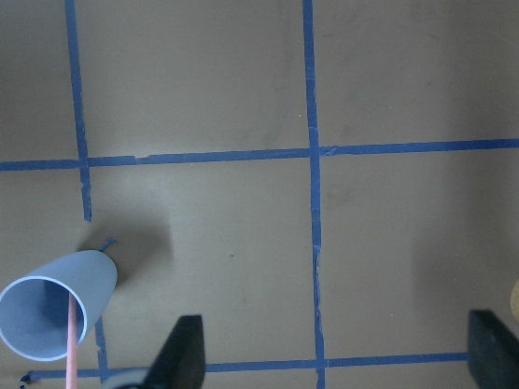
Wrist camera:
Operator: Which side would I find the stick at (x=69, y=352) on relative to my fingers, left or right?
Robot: Left.
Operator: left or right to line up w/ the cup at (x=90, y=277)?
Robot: Left.
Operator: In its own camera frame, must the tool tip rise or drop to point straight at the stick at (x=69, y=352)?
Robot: Down.
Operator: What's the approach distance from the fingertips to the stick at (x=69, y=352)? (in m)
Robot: 0.192 m.
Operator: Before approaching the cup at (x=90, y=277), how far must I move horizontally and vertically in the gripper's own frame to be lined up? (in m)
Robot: Left 0.212 m, down 0.076 m.
